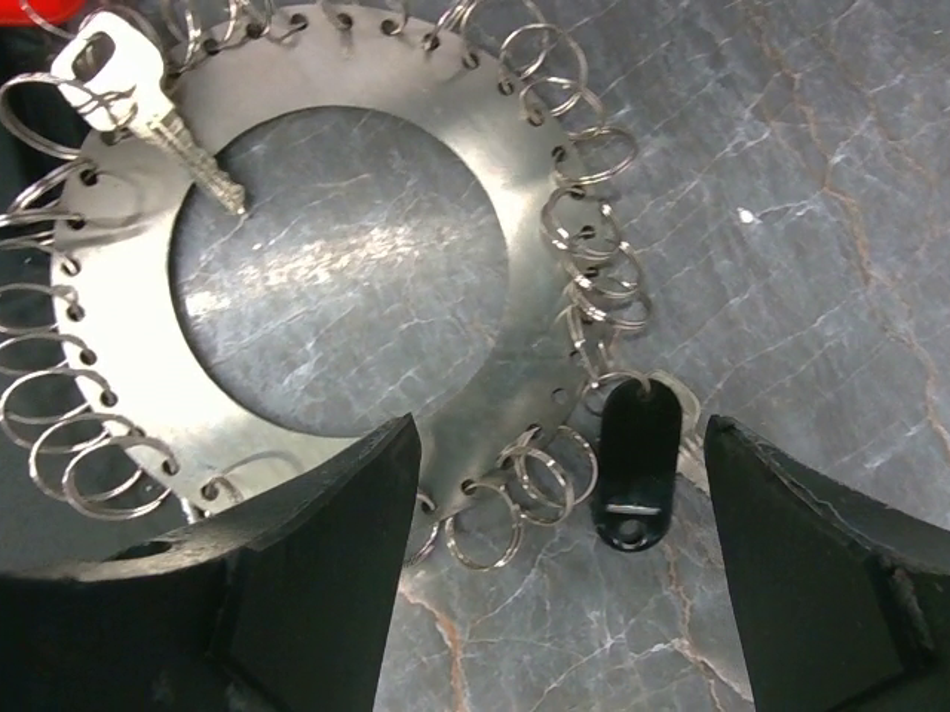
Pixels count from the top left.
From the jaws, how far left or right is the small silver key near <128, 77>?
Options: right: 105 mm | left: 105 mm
left: 105 mm
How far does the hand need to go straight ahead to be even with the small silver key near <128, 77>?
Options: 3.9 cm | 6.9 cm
6.9 cm
